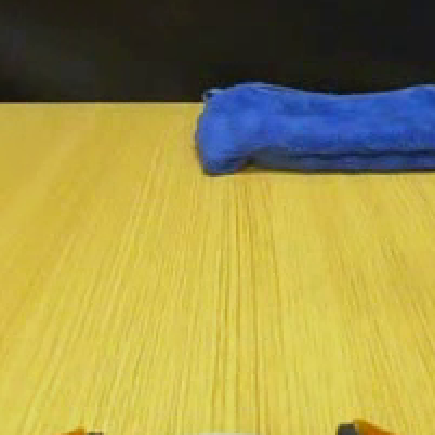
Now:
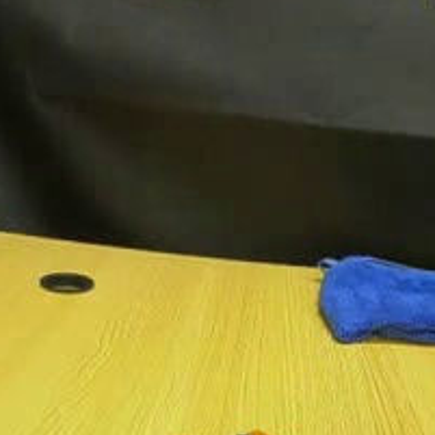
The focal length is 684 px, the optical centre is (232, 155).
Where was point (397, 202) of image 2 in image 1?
[287, 26]
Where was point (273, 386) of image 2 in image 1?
[113, 233]
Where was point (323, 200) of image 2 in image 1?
[214, 32]
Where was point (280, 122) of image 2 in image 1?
out of view
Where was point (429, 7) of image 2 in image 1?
out of view
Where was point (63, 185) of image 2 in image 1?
out of view
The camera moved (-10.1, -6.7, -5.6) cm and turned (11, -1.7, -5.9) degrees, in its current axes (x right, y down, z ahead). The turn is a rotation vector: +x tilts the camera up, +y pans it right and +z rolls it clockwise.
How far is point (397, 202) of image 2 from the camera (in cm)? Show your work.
In image 1: (287, 26)
Lens distortion: too large to triangulate
Depth ≈ 75.0 cm
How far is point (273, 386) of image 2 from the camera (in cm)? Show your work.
In image 1: (113, 233)
Lens distortion: too large to triangulate
Depth ≈ 46.8 cm
